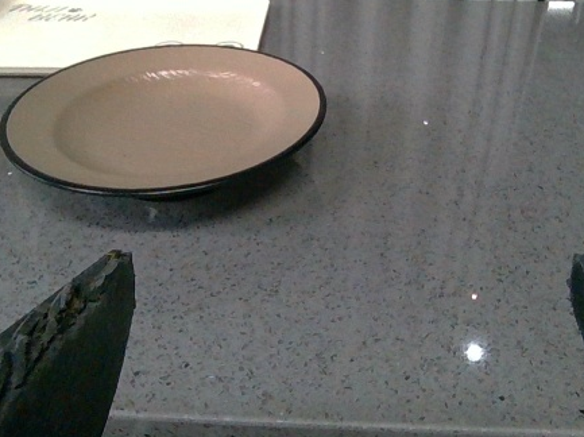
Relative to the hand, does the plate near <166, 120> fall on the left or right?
left
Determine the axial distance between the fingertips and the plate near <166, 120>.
11.6 inches
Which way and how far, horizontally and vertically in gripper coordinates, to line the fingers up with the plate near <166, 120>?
left 4.3 inches; down 4.8 inches
